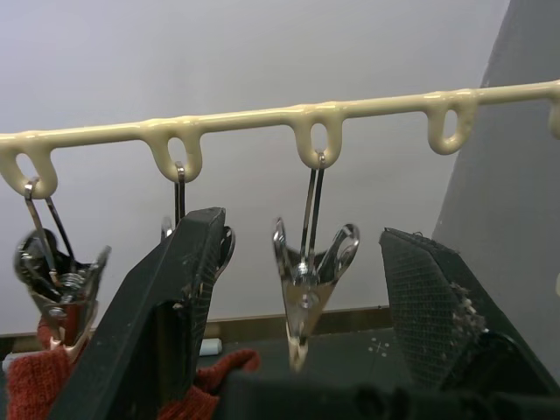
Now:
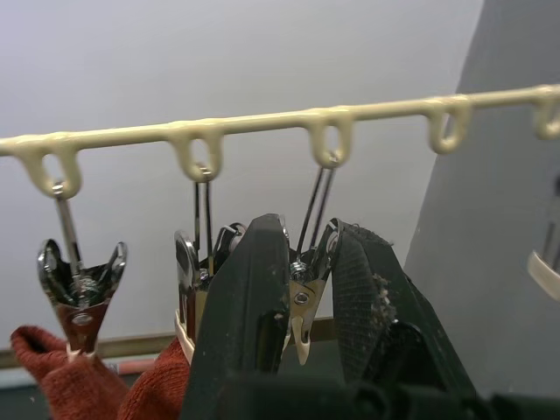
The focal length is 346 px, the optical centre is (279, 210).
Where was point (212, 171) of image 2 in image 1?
moved
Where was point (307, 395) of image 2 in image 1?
on the gripper
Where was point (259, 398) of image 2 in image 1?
on the gripper
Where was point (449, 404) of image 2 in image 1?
on the gripper
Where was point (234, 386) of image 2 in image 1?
on the gripper
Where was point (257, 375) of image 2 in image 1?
on the gripper
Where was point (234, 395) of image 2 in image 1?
on the gripper
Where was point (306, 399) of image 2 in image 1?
on the gripper
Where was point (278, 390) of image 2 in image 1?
on the gripper
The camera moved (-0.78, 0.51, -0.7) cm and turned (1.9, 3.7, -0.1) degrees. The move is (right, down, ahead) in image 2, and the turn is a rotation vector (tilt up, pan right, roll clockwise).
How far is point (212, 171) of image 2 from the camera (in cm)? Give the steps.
Match in image 1: it moved, so can't triangulate
Estimated depth ≈ 14.7 cm
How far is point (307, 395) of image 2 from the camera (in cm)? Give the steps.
Match in image 1: it moves with the camera, so can't triangulate
Estimated depth ≈ 4.8 cm
